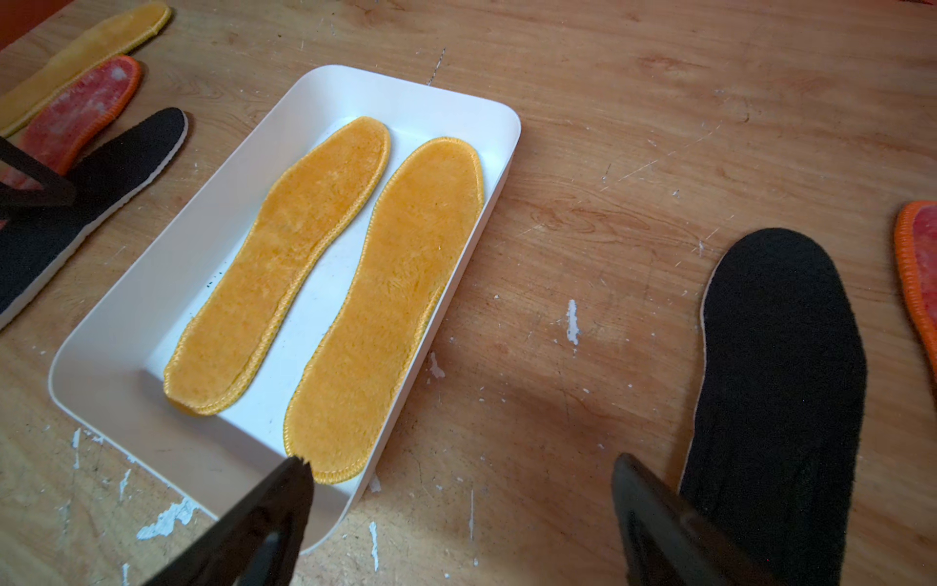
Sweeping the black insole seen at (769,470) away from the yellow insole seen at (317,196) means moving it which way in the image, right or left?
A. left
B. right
B.
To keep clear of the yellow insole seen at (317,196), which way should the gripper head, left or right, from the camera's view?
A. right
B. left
A.
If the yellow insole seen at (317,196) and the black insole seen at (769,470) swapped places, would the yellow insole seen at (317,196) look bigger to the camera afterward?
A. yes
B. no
A.
